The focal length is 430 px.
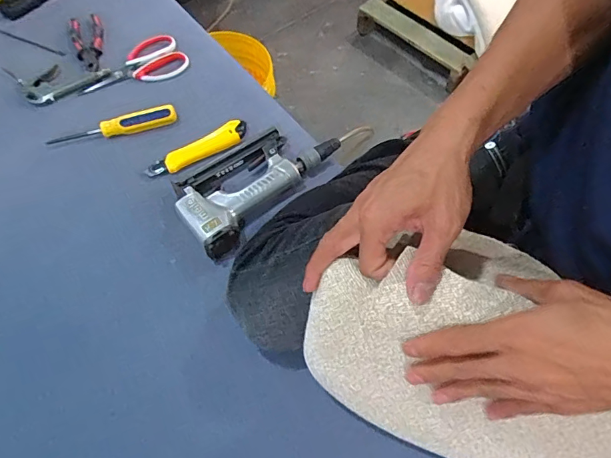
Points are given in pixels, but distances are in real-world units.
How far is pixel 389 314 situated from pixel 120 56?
2.254 feet

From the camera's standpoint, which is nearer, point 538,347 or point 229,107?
point 538,347

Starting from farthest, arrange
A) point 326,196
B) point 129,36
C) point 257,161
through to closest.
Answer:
point 129,36
point 257,161
point 326,196

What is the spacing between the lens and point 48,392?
1.763ft

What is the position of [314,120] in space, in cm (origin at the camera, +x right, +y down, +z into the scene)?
(3.3, -42.1, 166.2)

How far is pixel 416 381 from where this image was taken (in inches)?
14.13

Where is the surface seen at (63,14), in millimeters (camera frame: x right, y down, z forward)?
(-456, -404, 812)

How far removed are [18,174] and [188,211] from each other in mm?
304

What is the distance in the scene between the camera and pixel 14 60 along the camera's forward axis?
76.4cm

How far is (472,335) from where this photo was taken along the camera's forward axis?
30.6cm

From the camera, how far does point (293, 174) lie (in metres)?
0.62

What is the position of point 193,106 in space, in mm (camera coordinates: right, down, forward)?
(-184, -202, 706)

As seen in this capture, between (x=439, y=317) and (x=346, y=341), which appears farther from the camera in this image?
(x=346, y=341)

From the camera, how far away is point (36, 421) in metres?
0.52

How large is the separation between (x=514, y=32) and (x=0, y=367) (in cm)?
67.1

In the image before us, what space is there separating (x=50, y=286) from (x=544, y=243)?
0.60 m

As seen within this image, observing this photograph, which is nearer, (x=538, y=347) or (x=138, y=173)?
(x=538, y=347)

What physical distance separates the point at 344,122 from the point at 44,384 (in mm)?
1377

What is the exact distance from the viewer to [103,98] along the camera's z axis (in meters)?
0.71

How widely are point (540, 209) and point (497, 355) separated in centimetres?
16.3

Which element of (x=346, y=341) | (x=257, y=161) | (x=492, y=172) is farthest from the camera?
(x=257, y=161)

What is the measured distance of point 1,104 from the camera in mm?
712

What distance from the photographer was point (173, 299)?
0.56 metres
